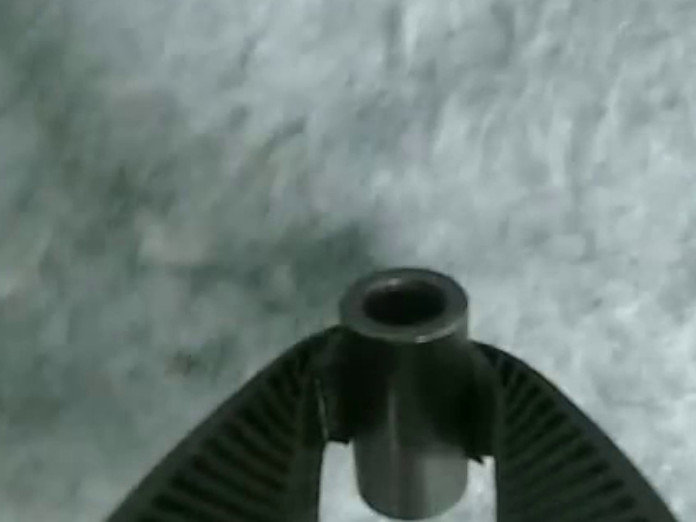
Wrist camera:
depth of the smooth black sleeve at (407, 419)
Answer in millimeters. I'd estimate 109 millimeters.
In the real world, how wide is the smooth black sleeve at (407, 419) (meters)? 0.023 meters wide.
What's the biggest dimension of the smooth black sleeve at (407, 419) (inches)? Best guess, 1.6 inches.
